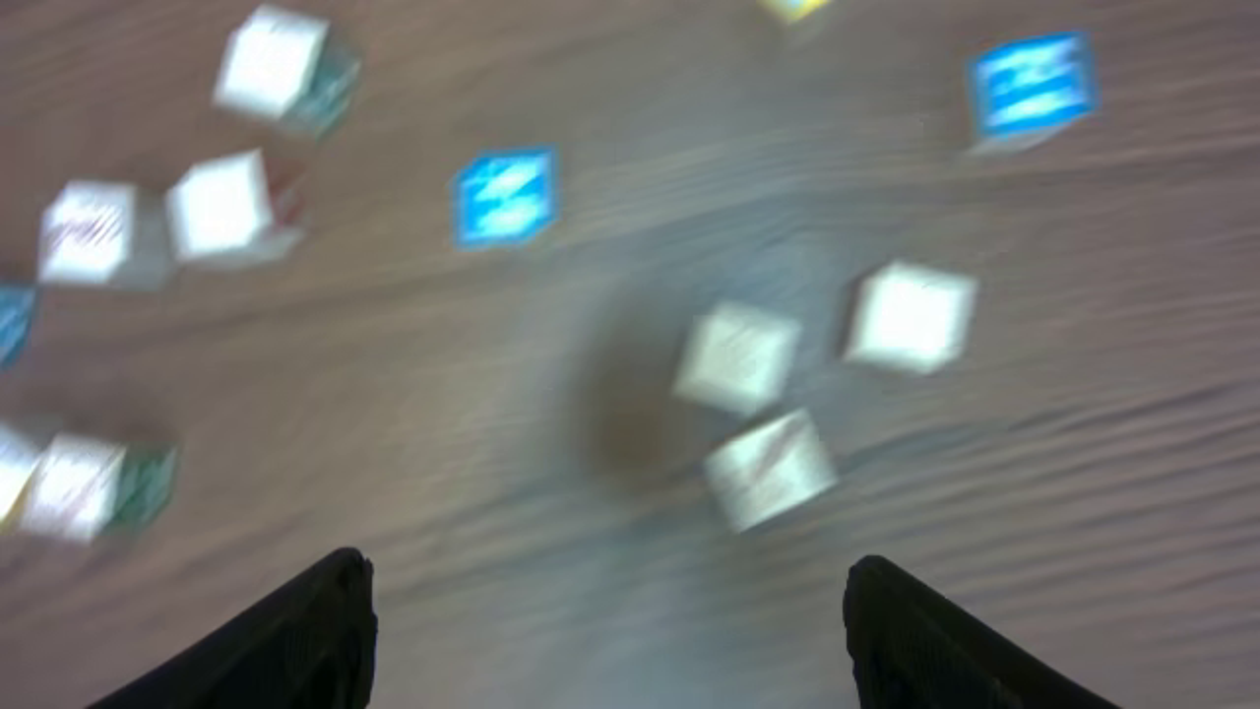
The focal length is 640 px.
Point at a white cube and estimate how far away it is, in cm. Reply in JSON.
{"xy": [768, 471], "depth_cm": 22.5}
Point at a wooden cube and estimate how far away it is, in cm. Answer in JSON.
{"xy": [908, 335], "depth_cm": 22.1}
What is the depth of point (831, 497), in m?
0.251
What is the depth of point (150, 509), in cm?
27.4
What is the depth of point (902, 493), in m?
0.248
